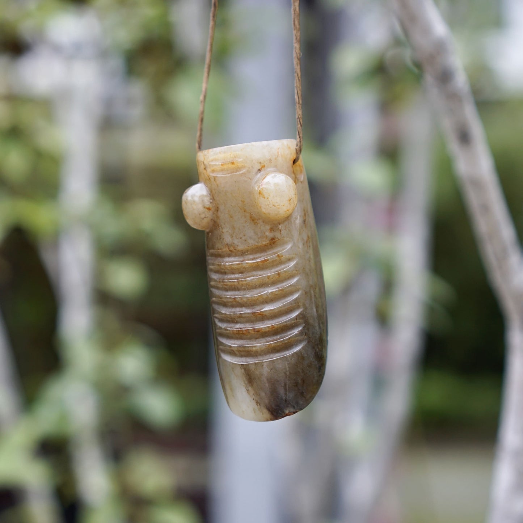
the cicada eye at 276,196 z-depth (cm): 16.7
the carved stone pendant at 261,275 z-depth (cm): 17.4
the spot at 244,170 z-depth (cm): 17.2
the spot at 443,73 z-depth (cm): 19.3
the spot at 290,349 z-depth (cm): 17.5
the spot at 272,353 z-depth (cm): 17.4
